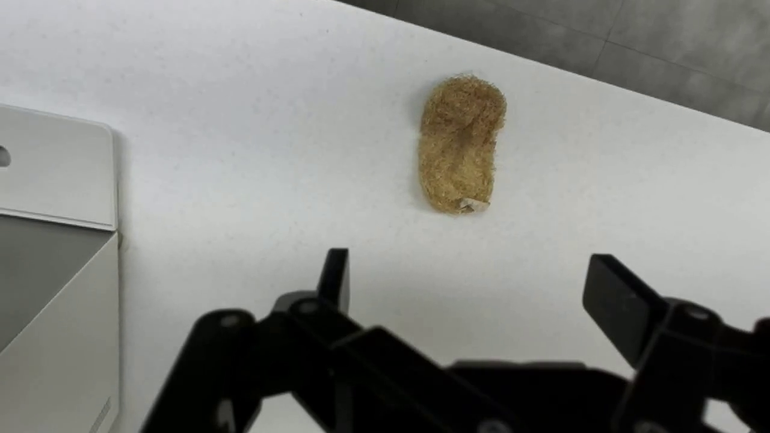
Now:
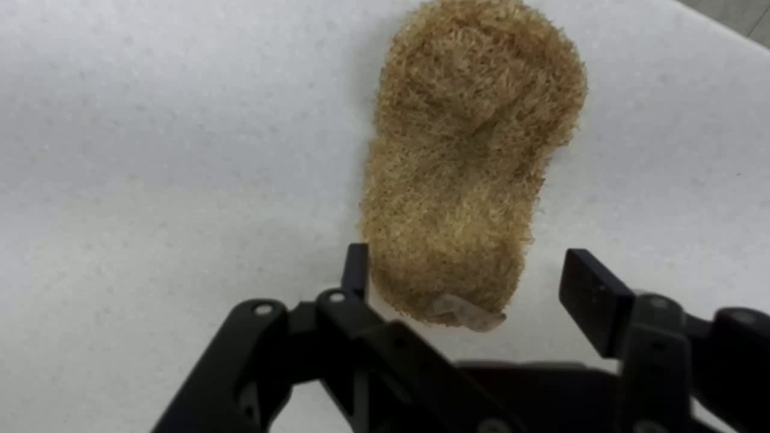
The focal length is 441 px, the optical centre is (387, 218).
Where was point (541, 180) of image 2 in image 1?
[495, 142]
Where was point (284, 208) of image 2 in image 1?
[383, 176]
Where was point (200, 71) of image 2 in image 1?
[341, 122]
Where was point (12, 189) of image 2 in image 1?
[253, 191]
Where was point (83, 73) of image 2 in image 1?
[289, 132]
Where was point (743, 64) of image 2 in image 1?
[567, 81]
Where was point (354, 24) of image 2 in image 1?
[407, 92]
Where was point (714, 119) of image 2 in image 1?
[561, 104]
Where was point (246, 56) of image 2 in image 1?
[362, 112]
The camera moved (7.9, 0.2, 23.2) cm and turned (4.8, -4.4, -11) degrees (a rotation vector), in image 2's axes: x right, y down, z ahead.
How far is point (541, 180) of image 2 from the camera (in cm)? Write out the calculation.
Match in image 1: (495, 142)
Lens distortion: small
Without the rotation = (495, 142) rotated by (-4.8, 4.4, 11) degrees = (540, 204)
Disparity in y = 204 − 180 = 24 px
Pixels from centre = 204 − 218 = -14 px
Depth = (focal length × move down − pixels from centre × move ahead) / disparity = (441 × 0.2 − (-14) × 23.2) / 24 = (88.2 − (-324.8)) / 24 = 413 / 24 = 17.2 cm
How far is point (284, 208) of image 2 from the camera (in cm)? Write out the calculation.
Match in image 1: (383, 176)
Lens distortion: small
Without the rotation = (383, 176) rotated by (-4.8, 4.4, 11) degrees = (421, 216)
Disparity in x = 421 − 284 = 137 px
Pixels from centre = 421 − 387 = 34 px
Depth = (focal length × move right − pixels from centre × move ahead) / disparity = (441 × 7.9 − 34 × 23.2) / 137 = (3483.9 − 788.8) / 137 = 2695.1 / 137 = 19.7 cm
